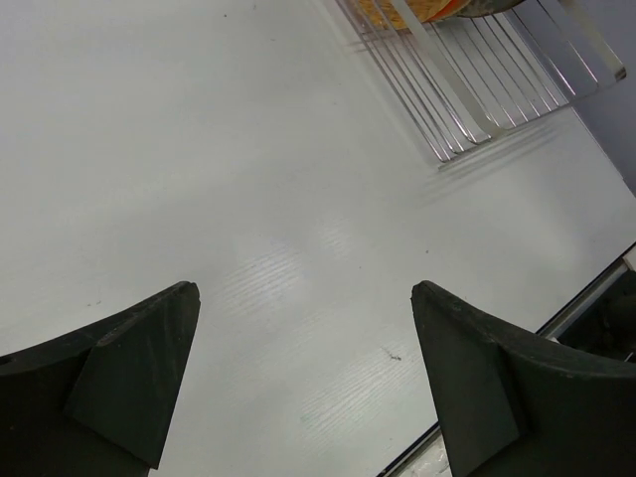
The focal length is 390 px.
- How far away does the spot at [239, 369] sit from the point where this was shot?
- Around 0.321 metres
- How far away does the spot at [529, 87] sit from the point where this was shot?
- Around 0.616 metres
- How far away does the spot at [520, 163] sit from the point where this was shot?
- Around 0.544 metres
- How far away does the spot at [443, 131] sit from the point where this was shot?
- Around 0.507 metres
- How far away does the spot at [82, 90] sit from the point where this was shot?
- Around 0.353 metres
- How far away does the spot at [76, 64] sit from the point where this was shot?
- Around 0.360 metres
